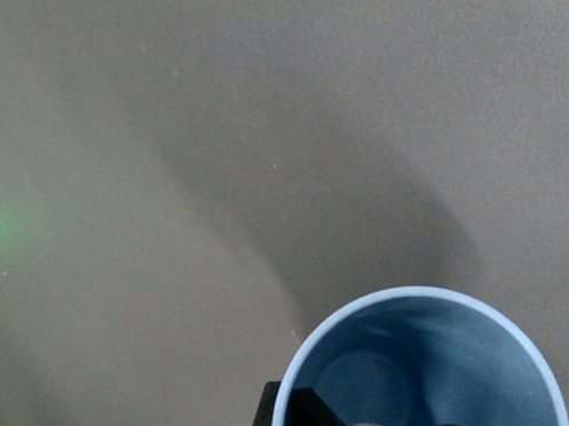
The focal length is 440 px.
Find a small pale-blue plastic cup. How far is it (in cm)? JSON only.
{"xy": [409, 360], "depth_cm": 19.9}
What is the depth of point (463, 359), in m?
0.17
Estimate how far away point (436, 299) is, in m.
0.15
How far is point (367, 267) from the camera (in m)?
0.21
